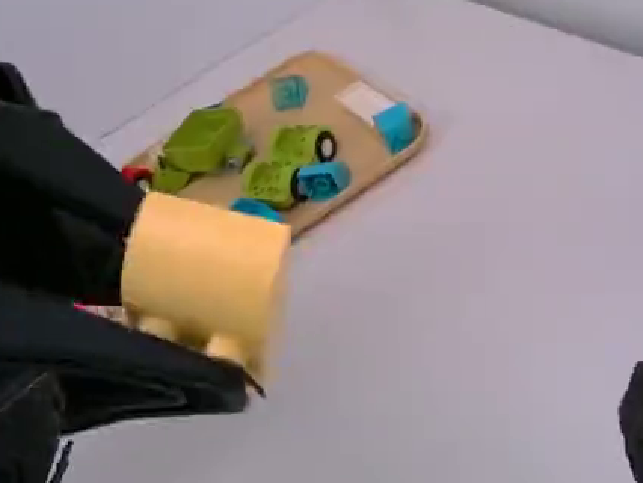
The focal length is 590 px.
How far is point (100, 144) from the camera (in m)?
0.77
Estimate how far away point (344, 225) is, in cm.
47.9
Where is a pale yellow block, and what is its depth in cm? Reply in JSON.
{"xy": [207, 275], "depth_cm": 12.0}
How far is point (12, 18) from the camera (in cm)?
67.6
